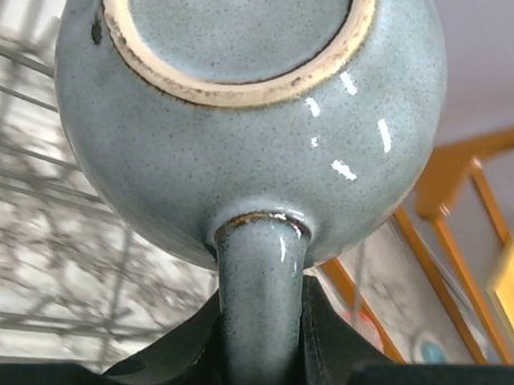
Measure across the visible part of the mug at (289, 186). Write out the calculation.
True span ≈ 7.8 cm
Edge pixels: (94, 186), (410, 186)
Span in the image = 410 − 94 = 316 px
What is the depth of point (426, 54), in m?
0.101
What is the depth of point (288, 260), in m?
0.091
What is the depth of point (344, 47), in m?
0.088
